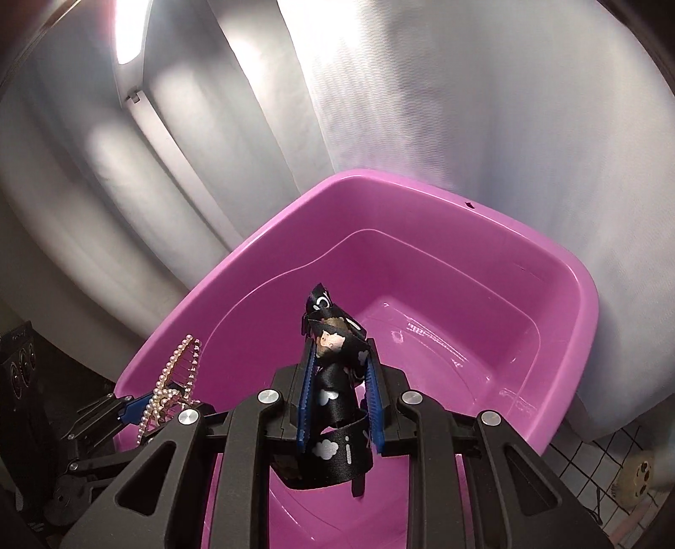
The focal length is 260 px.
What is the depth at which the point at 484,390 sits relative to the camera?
24.9cm

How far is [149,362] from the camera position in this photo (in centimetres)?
19.7

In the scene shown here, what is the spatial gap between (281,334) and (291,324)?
0.016 meters

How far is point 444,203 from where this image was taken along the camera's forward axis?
17.9cm

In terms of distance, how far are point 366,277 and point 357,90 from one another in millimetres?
224

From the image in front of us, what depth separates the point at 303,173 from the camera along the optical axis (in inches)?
13.22

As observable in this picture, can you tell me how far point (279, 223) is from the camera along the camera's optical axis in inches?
9.03

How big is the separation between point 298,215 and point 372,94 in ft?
0.424

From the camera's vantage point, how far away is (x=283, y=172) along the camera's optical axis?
0.411 m

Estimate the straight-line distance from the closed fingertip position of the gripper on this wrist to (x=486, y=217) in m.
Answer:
0.134

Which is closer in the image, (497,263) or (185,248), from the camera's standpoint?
(497,263)

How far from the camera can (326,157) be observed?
0.325 meters

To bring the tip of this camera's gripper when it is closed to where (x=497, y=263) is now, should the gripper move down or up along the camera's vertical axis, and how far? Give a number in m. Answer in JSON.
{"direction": "up", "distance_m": 0.053}

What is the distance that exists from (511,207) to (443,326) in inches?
6.37

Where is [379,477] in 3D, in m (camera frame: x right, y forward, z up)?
(0.044, 0.230, -0.212)

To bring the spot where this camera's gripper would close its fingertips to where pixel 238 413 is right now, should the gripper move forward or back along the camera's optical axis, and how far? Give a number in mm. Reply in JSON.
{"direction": "back", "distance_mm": 60}

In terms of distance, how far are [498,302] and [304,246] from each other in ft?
0.622

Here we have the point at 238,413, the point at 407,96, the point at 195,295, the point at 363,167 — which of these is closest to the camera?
the point at 238,413

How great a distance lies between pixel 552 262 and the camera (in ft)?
0.404

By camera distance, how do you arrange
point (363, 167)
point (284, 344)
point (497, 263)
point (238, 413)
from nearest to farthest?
point (238, 413) < point (497, 263) < point (363, 167) < point (284, 344)

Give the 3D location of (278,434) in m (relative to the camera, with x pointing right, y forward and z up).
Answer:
(-0.018, 0.067, -0.044)

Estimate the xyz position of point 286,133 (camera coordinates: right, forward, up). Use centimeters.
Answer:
(-6.6, 28.0, 19.0)

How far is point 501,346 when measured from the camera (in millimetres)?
215

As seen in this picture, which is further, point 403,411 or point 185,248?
point 185,248

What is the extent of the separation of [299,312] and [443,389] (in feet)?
0.624

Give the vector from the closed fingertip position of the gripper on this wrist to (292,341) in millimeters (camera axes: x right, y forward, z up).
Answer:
(-57, 179, -30)

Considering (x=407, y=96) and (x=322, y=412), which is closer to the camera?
(x=322, y=412)
